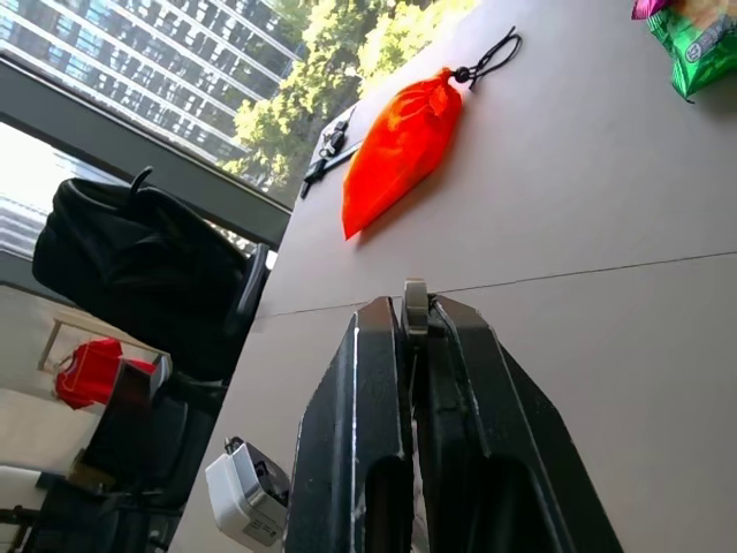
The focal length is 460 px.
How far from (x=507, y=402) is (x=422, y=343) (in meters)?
0.019

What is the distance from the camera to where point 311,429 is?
64mm

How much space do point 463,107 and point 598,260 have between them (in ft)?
0.834

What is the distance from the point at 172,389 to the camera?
0.933 meters

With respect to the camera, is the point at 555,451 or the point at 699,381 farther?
the point at 699,381

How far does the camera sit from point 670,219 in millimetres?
244

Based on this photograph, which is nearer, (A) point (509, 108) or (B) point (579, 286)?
(B) point (579, 286)

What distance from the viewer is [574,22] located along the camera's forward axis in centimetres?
37.2

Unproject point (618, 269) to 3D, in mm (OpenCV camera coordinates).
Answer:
(144, -8, 257)

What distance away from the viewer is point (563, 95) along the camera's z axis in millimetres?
348

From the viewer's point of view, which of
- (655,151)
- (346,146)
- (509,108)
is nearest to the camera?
(655,151)

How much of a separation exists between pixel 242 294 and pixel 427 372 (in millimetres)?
805

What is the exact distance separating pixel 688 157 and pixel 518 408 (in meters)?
0.258

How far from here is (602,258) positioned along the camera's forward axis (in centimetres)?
26.7

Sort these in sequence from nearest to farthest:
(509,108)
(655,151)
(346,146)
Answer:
(655,151) → (509,108) → (346,146)

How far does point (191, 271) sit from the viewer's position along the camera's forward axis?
85.8 cm

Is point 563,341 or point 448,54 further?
point 448,54

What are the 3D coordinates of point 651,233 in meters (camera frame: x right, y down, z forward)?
(0.158, -0.028, 0.249)

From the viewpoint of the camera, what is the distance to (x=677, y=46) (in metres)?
0.253

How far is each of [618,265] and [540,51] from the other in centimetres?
23.8

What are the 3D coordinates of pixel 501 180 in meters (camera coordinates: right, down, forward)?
(0.112, -0.083, 0.369)

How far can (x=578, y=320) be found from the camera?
0.265 metres

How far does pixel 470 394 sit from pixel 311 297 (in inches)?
21.55
